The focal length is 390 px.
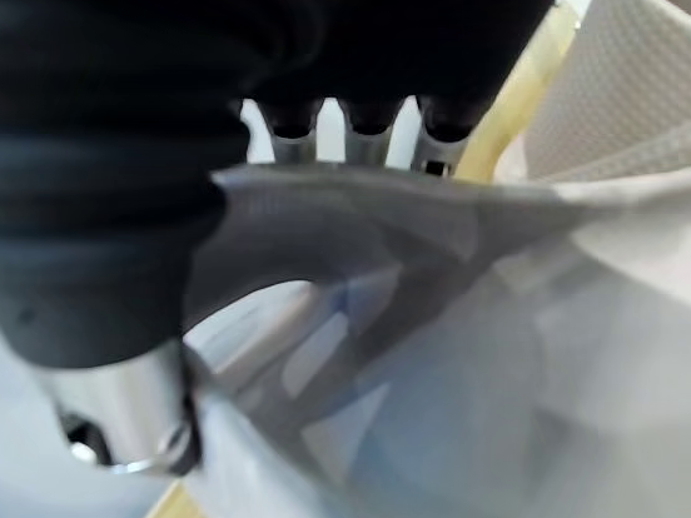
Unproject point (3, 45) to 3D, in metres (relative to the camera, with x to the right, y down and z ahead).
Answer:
(-0.032, -0.020, 0.038)

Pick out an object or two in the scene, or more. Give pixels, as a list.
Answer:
- whitish textured slipper (659, 86)

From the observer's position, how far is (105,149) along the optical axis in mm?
47

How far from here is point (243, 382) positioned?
5.96 inches

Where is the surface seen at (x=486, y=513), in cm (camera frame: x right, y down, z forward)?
(4.6, 8.3, 12.3)

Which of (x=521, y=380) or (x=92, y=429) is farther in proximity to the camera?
(x=521, y=380)

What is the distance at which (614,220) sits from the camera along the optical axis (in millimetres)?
166

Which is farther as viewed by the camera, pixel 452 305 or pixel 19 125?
pixel 452 305

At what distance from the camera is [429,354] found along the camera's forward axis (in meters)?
0.155

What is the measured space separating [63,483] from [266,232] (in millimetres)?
190

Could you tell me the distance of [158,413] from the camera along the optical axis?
0.068 metres

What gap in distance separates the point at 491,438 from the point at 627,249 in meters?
0.096

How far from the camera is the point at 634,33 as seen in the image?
0.494 feet

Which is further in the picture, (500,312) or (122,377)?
(500,312)

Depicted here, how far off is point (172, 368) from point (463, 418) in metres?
0.111

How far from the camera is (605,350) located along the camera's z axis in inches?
5.85

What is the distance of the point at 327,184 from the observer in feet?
0.371

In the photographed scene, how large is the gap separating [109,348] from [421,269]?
0.116 meters
